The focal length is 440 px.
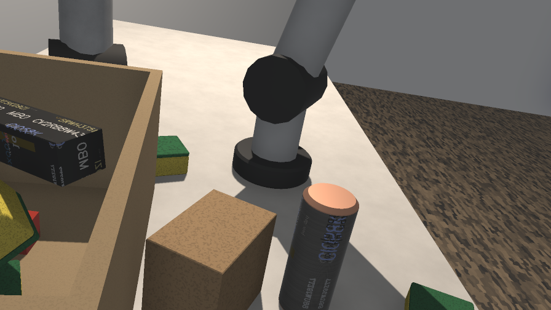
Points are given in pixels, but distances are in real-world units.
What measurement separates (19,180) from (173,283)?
326 mm

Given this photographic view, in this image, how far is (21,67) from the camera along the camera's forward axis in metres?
0.500

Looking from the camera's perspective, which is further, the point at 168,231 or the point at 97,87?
the point at 97,87

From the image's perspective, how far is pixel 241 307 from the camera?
41.1 cm

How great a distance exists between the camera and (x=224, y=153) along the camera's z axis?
75.3cm

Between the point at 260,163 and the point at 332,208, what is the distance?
29.1 centimetres

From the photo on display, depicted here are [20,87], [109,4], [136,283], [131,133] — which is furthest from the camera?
[109,4]

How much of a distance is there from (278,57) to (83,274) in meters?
0.444

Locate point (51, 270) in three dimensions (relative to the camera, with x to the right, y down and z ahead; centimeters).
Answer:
(-22.3, 11.5, 43.3)

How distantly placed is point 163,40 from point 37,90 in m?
0.997

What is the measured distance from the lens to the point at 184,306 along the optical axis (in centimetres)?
36.0

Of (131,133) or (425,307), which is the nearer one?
(131,133)

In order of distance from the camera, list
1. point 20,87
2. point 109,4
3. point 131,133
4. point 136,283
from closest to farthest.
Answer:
point 131,133 < point 136,283 < point 20,87 < point 109,4

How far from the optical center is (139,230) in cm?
40.4

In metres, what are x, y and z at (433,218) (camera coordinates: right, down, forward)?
(0.912, 0.364, 2.516)

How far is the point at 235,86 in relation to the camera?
1125mm

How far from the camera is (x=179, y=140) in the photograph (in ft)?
2.231

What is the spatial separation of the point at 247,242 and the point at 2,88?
357 millimetres

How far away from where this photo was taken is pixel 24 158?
0.368 meters

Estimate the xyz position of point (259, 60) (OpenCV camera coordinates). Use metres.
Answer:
(-0.023, -0.132, 0.611)

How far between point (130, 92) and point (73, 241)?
0.185m

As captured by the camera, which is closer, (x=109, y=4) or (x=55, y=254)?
(x=55, y=254)

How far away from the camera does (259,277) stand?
43.7 cm
